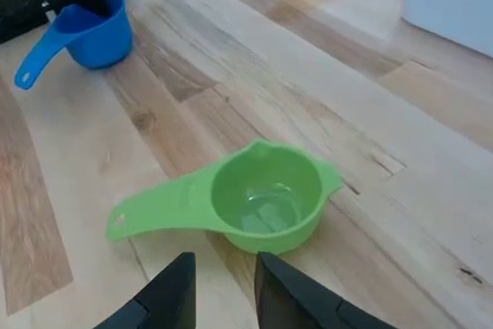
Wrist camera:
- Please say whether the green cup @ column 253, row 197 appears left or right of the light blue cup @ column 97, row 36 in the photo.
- right
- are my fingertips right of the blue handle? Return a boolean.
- true
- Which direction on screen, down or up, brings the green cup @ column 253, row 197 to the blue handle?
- up
